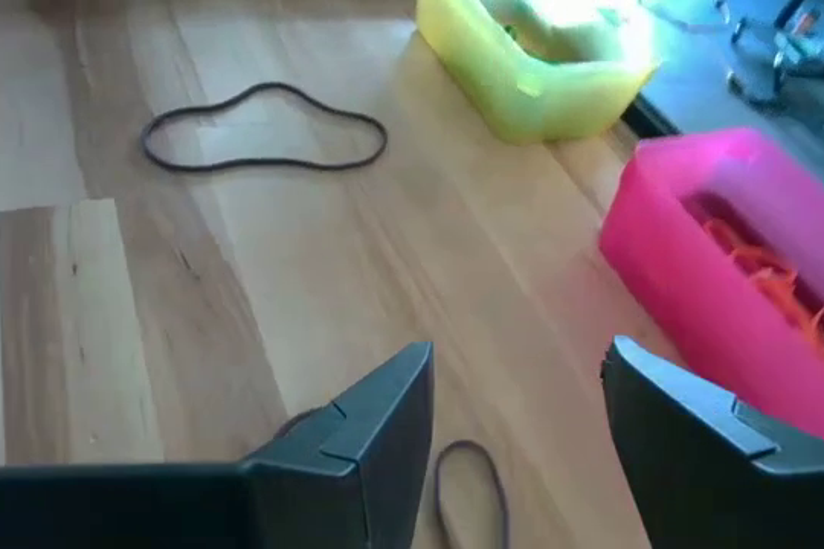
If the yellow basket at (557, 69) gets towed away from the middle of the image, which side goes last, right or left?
Left
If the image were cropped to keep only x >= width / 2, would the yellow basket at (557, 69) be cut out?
No
